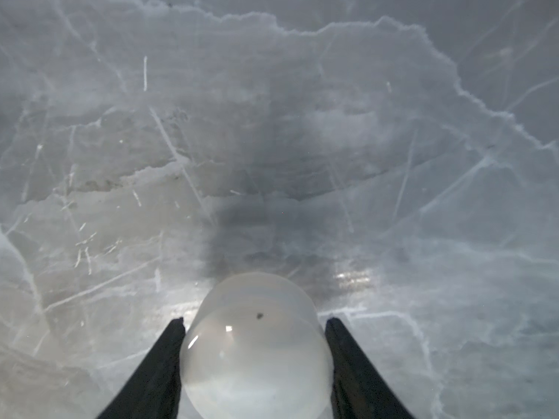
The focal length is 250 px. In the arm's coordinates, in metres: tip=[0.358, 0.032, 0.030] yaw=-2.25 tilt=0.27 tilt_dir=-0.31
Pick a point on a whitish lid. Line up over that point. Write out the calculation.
Whitish lid: at (255, 355)
Spot straight below the gripper: (258, 333)
Offset right in the image: about 0.000 m
Offset up in the image: about 0.004 m
Image right, in the arm's axes = (cos(yaw), sin(yaw)) = (cos(-2.25), sin(-2.25)) = (-0.628, -0.778)
Image up, in the arm's axes = (-sin(yaw), cos(yaw)) = (0.778, -0.628)
Move = offset right * image right + offset up * image up = 0.000 * (-0.628, -0.778) + 0.004 * (0.778, -0.628) = (0.003, -0.003) m
Target = tip + move = (0.358, 0.032) + (0.003, -0.003) = (0.361, 0.029) m
Distance to move = sqrt(0.003^2 + (-0.003)^2) = 0.004 m
Lined up already (within 0.02 m)? 0.004 < 0.02, so yes
